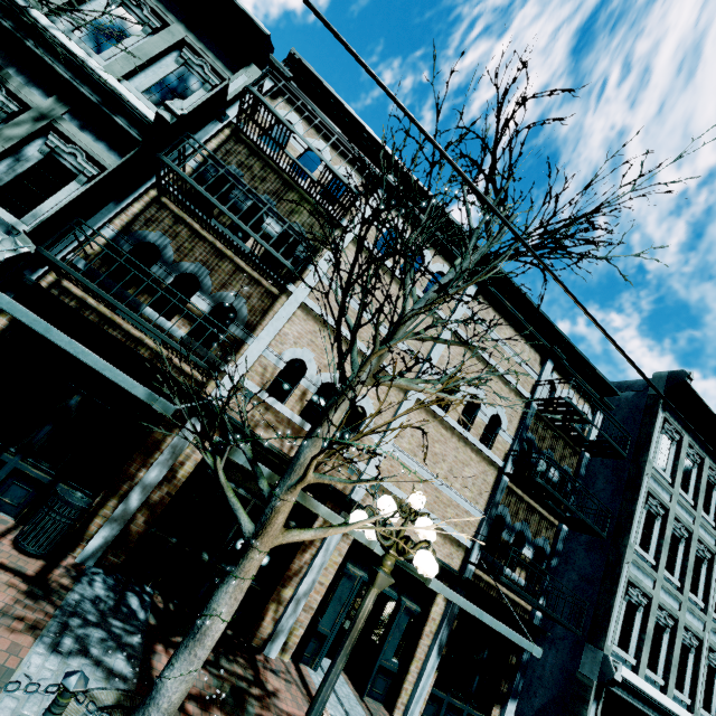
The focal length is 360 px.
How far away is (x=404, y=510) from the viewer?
4762 mm

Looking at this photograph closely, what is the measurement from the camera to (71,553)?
6316 mm

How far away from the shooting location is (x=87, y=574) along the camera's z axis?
599 cm

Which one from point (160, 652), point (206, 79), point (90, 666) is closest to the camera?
point (90, 666)

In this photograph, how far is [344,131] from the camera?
10234mm

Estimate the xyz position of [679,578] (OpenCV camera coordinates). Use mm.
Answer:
(11118, 7638, 12375)

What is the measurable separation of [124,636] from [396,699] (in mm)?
6740

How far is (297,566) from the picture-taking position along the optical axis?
26.0 feet

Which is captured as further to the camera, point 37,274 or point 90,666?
point 37,274

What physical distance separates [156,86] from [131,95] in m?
1.02

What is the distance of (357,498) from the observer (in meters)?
8.59

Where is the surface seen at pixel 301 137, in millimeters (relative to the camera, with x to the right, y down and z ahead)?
(-1265, -4947, 8016)

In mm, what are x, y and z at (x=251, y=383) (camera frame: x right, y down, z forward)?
(-2390, 563, 8008)

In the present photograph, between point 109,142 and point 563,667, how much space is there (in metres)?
17.9

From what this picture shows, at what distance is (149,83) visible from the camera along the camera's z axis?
800 cm

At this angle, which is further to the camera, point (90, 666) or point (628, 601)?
point (628, 601)

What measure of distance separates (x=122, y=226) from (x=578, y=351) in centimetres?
1403

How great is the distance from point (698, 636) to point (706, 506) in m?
4.53

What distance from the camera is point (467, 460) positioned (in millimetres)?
10375

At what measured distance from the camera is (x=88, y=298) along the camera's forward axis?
7.01 metres

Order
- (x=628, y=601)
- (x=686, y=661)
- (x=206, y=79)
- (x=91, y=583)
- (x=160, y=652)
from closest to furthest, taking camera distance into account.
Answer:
(x=160, y=652) → (x=91, y=583) → (x=206, y=79) → (x=628, y=601) → (x=686, y=661)

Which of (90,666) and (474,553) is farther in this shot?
(474,553)

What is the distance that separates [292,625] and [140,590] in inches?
123
